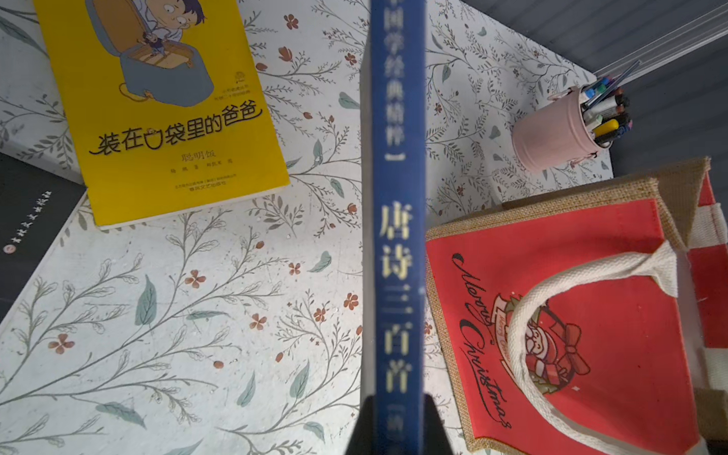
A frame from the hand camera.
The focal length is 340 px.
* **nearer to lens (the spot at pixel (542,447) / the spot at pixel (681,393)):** the spot at pixel (681,393)
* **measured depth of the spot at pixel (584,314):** 26.1 centimetres
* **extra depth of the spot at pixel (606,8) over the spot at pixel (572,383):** 27.6 centimetres
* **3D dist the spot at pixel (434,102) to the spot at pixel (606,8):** 39.3 centimetres
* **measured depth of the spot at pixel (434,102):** 47.0 centimetres
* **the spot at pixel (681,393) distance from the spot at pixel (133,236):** 41.4 centimetres
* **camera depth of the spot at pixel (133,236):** 28.8 centimetres
